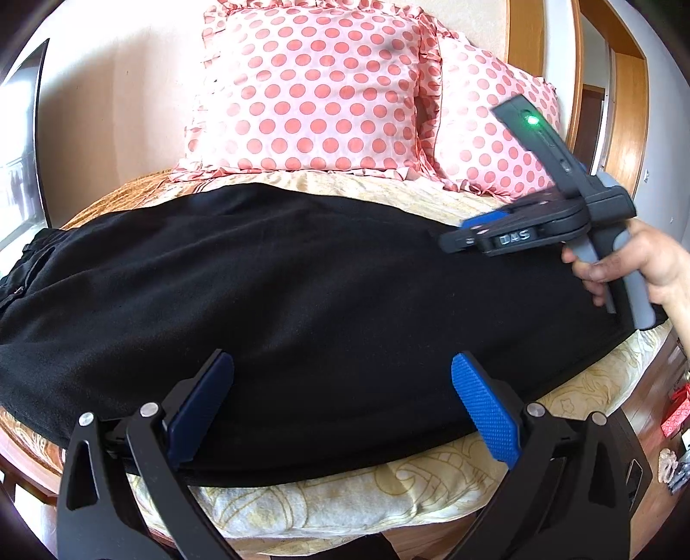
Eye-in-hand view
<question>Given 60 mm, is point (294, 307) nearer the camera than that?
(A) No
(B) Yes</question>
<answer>A</answer>
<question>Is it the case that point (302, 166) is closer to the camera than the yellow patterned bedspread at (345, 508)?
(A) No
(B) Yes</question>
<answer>A</answer>
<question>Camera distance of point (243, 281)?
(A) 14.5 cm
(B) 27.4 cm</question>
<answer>A</answer>
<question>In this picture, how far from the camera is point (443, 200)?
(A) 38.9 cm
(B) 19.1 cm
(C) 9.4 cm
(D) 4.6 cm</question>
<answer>A</answer>
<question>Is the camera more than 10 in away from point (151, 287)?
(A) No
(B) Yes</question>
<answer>A</answer>
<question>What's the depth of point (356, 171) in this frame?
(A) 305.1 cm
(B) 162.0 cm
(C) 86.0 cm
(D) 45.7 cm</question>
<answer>D</answer>
